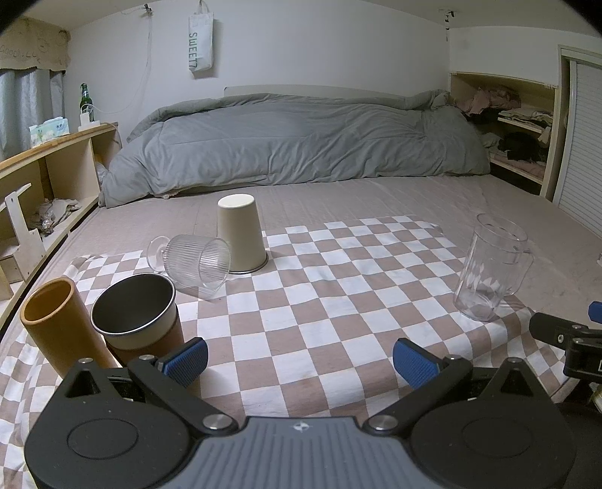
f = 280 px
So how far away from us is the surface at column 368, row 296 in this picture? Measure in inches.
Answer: 14.6
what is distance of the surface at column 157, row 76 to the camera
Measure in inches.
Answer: 37.3
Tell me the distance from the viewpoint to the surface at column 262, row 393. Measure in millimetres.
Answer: 250
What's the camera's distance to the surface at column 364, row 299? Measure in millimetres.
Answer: 364
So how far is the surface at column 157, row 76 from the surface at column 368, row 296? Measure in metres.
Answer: 1.361
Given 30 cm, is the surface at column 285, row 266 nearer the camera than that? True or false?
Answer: False.
